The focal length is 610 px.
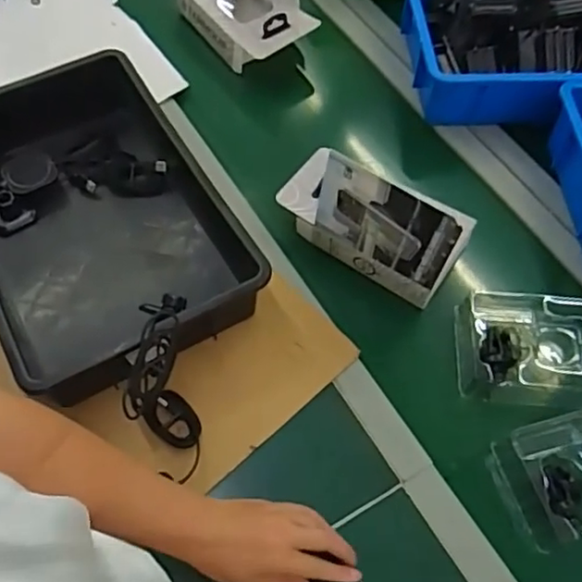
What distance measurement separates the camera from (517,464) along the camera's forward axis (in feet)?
2.08

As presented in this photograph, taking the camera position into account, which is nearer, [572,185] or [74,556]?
[74,556]

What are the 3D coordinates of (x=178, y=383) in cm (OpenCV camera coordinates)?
(-12.4, 10.3, 66.6)

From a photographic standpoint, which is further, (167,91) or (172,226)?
(167,91)

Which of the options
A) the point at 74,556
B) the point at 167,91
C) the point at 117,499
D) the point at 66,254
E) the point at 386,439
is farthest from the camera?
the point at 167,91

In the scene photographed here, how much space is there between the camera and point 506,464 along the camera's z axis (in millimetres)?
652

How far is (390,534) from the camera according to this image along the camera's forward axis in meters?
0.60

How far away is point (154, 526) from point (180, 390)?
0.20 metres

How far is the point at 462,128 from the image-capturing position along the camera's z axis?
895 millimetres

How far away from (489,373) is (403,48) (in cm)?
56.2

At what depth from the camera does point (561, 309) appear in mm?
708

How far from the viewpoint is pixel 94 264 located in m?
0.75

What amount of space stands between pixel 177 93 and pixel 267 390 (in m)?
0.48

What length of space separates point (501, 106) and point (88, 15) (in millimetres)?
650

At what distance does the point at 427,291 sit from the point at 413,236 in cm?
8.5

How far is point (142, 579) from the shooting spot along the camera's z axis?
0.38 meters

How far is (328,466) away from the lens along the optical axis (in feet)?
2.08

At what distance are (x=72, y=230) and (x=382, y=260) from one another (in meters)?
0.40

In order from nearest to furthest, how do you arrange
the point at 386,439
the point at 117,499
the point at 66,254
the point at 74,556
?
the point at 74,556 → the point at 117,499 → the point at 386,439 → the point at 66,254

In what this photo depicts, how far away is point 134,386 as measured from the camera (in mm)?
575

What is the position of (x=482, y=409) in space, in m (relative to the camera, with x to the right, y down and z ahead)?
(0.222, 0.139, 0.704)

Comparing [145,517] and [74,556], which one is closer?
[74,556]

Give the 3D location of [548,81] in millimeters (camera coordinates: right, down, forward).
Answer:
(333, -269, 815)
